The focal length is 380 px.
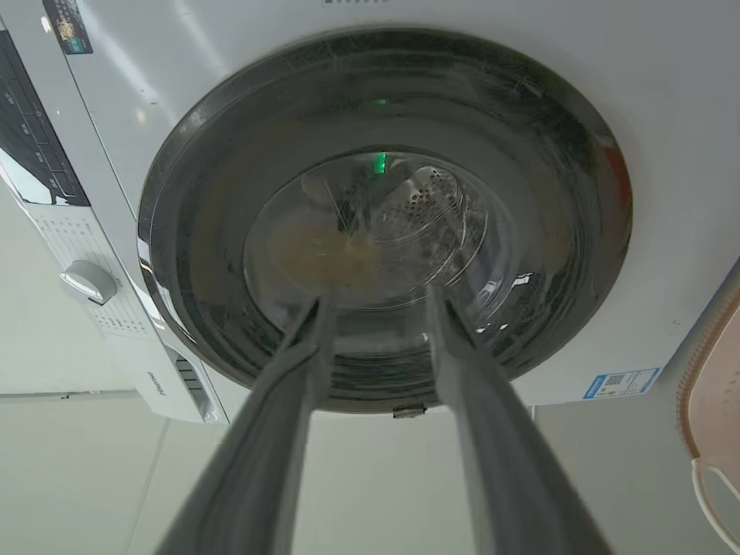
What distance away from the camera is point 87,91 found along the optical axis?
1.065 feet

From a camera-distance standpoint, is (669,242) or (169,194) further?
(669,242)

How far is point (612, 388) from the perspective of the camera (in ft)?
2.06

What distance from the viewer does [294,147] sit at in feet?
1.05

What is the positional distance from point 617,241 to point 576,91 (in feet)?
0.53

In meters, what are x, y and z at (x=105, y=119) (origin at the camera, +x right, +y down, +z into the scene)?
(-0.236, -0.141, 0.337)

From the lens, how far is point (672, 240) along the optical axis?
45.0cm

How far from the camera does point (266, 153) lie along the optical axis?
32.0 centimetres

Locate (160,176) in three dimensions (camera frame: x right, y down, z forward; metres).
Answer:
(-0.173, -0.084, 0.316)

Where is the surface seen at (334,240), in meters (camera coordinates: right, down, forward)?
(-0.043, -0.045, 0.459)

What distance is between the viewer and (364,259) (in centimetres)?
48.1

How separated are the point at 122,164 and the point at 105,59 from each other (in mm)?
91

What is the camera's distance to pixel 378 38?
0.28 m

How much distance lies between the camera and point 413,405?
550 millimetres

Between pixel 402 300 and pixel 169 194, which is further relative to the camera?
pixel 402 300

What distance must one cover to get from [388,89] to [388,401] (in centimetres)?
41.8

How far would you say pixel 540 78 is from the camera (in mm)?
291

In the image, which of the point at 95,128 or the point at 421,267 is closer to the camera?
the point at 95,128

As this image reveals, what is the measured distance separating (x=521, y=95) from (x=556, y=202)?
0.388 feet

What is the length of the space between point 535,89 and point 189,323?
16.07 inches

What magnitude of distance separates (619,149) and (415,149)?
19.1 centimetres
